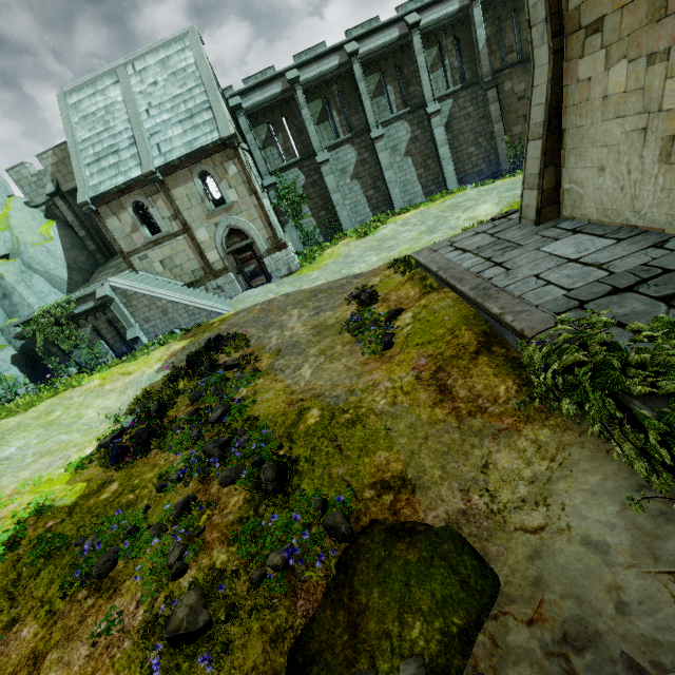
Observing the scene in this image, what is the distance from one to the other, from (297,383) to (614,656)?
7077mm

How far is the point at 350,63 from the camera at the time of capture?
19828 mm

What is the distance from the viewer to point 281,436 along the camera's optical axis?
7.23 metres

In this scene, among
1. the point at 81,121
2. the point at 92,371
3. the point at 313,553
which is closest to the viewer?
the point at 313,553

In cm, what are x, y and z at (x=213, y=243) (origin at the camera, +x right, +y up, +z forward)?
(-701, 534, 1908)

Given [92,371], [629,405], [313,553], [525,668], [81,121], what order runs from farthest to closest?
1. [81,121]
2. [92,371]
3. [313,553]
4. [629,405]
5. [525,668]

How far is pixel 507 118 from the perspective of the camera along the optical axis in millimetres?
21672

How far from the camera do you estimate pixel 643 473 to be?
3.43 metres

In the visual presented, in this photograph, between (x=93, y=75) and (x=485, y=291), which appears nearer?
(x=485, y=291)

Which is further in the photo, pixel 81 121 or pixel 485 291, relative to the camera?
pixel 81 121

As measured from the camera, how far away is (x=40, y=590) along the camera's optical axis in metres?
5.89

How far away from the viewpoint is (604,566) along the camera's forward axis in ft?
10.6

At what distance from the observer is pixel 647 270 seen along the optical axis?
5375 millimetres

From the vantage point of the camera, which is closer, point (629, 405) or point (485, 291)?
point (629, 405)

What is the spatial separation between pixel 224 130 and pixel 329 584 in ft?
62.1

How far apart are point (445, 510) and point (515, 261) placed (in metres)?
5.61

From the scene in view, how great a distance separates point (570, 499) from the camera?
3865mm

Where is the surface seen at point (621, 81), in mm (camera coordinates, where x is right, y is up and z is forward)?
(5224, 4701, 6203)

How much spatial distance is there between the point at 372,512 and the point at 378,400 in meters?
2.49

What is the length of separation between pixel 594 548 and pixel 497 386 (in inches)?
105

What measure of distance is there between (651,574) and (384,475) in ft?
10.3

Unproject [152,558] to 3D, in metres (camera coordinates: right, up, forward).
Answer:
(-3.05, -3.64, 5.56)

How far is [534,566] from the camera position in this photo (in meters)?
3.53
